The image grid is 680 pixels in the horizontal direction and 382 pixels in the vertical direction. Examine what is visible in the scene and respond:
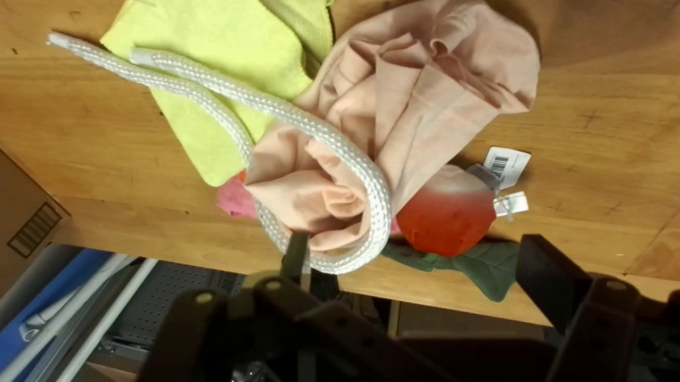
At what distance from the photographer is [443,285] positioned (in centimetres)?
50.9

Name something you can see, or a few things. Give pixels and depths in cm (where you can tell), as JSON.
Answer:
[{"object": "paper tag", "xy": [507, 165], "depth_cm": 33.5}, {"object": "peach cloth", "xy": [409, 106], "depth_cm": 23.6}, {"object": "yellow cloth", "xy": [223, 42], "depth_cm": 28.1}, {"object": "white rope", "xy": [376, 197]}, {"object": "plush toy", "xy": [448, 211], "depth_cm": 30.9}]

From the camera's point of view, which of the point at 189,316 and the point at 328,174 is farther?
the point at 328,174

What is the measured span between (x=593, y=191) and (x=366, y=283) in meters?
0.31

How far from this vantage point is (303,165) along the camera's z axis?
298 mm

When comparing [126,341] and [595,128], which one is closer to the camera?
[595,128]

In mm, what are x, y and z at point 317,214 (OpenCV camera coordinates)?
(-18, 15, 290)

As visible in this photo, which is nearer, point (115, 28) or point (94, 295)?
point (115, 28)

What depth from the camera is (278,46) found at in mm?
274

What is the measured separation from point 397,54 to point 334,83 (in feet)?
0.16

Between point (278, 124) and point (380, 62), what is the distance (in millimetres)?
92

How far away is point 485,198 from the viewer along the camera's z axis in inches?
12.50

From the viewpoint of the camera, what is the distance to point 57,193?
0.57 m

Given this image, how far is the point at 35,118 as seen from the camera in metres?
0.45

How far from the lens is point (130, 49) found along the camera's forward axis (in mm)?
321

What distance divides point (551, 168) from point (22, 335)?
4.803 ft

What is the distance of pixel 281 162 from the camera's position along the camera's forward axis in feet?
0.96

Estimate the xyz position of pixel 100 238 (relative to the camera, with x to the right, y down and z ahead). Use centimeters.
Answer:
(-40.4, 7.6, 65.3)
